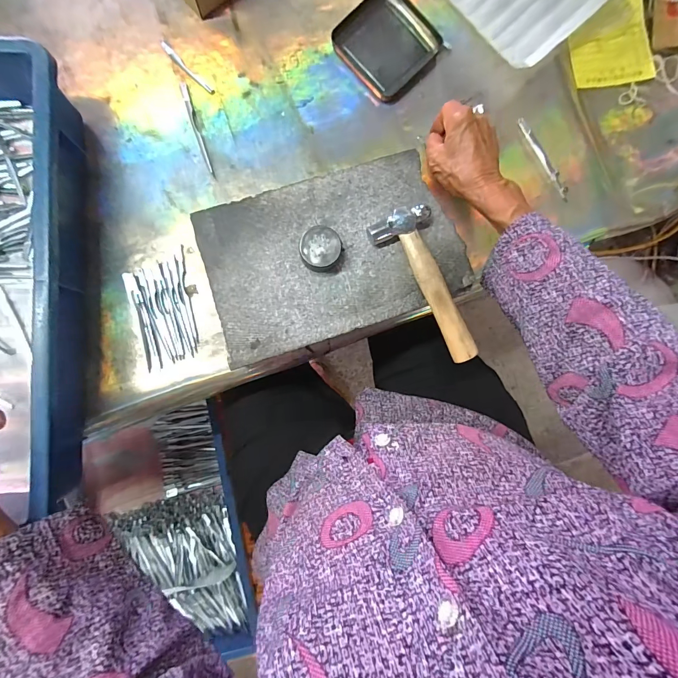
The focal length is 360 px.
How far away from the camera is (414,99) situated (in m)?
0.421

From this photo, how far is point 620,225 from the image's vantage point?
0.439 metres

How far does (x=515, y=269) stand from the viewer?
1.091 ft

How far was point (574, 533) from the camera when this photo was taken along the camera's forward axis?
0.199 metres

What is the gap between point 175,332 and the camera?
15.23 inches

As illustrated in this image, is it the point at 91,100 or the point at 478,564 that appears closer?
the point at 478,564

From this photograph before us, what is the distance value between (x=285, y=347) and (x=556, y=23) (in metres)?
0.506

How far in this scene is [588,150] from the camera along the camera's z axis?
440 mm

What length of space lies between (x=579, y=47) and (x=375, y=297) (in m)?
0.438

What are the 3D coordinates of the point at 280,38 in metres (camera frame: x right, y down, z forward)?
(-0.068, -0.351, 0.416)

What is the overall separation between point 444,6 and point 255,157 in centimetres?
29.2

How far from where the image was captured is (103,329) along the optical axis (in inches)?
15.18

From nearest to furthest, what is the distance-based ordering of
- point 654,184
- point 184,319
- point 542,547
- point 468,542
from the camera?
point 542,547 → point 468,542 → point 184,319 → point 654,184

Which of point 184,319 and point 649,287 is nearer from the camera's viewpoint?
point 184,319

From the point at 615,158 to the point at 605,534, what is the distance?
0.463m

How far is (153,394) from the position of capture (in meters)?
0.386

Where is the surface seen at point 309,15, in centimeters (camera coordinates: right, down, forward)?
(-3.5, -38.1, 42.0)

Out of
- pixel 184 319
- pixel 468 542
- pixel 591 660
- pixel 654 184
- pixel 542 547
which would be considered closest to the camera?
pixel 591 660

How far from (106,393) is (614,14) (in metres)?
0.749

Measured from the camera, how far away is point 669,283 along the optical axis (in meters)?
1.013

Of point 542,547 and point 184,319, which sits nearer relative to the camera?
point 542,547

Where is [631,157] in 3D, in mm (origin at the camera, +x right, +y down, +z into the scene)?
(366, -228, 447)

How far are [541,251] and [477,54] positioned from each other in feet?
0.957
